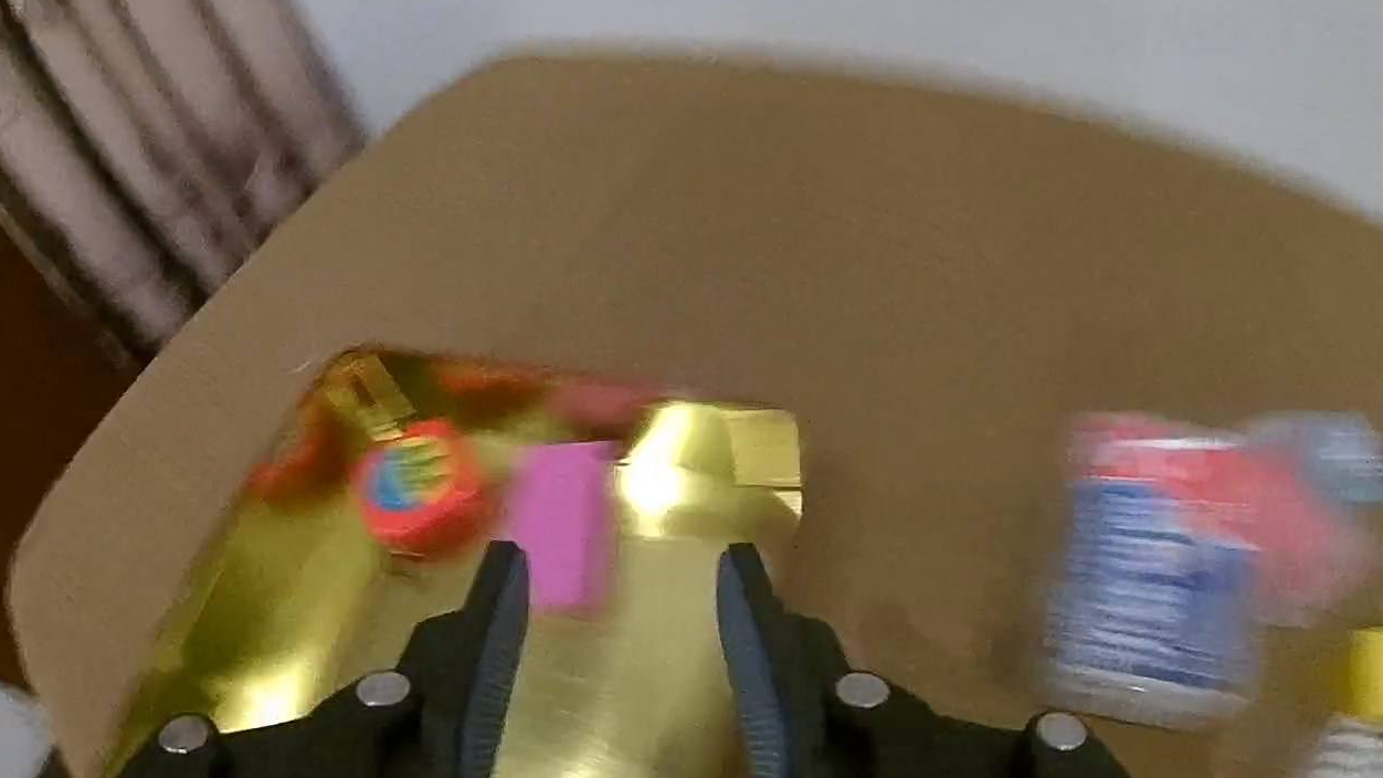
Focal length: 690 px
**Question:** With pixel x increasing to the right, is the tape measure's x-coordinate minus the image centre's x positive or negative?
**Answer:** Negative.

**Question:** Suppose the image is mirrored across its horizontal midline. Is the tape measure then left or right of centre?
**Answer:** Left.

